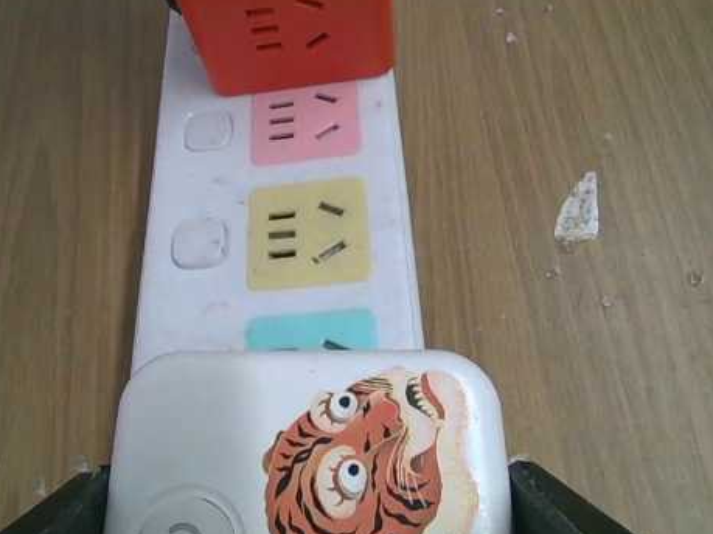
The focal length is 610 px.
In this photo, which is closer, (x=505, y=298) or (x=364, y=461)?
(x=364, y=461)

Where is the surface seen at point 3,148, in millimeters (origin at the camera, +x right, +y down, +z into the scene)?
(-146, -50, 242)

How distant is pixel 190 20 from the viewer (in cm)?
17.1

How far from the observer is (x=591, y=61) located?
0.233 m

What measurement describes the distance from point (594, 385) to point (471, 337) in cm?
3.8

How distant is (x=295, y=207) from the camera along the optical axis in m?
0.179

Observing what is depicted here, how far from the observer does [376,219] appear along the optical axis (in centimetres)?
17.4

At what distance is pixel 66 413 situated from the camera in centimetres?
19.4

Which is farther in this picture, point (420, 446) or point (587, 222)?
point (587, 222)

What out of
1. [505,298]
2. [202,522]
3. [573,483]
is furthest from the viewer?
[505,298]

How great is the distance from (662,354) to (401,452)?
136 mm

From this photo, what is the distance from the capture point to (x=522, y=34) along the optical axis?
0.241 meters

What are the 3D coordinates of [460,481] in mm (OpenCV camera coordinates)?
(13, 28, 80)

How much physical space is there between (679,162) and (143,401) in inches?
7.74

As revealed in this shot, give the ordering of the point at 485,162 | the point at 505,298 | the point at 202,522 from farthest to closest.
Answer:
the point at 485,162
the point at 505,298
the point at 202,522

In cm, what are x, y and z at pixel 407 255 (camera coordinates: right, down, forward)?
(1.4, -0.3, 16.8)

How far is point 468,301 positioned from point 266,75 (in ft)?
0.316

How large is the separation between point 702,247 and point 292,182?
0.427 feet

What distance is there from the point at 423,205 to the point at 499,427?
0.448 ft

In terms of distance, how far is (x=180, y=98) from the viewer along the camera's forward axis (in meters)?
0.204

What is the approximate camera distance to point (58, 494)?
0.249 feet

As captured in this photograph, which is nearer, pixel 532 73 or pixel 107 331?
pixel 107 331

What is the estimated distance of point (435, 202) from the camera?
215 millimetres
